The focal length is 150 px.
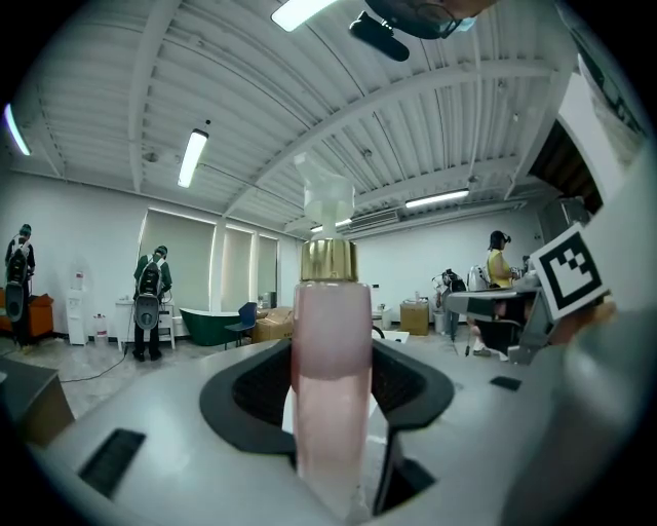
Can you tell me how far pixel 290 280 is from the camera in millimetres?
4805

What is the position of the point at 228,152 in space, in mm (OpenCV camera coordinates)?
(-1454, -1549, 1723)

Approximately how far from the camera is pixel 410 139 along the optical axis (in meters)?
1.651

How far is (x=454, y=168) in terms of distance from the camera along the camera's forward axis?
79.09 inches

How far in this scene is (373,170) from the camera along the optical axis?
2355 mm

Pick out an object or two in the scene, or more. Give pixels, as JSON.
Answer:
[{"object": "pink pump bottle", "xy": [332, 380]}]

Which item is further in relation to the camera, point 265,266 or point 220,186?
point 265,266

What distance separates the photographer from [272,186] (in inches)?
105.86

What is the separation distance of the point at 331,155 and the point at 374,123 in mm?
773

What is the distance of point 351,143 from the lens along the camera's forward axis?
5.979 feet

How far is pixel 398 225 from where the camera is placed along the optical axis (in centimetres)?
369.4

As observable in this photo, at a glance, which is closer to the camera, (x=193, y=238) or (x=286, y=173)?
(x=286, y=173)

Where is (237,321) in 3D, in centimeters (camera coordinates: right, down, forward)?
(-175.2, 116.5, 258.8)

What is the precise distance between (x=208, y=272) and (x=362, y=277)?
4082 millimetres

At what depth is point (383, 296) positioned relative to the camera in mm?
4174

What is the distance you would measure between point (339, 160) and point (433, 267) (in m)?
3.295

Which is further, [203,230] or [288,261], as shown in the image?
[288,261]

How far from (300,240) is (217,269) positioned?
113.53 inches
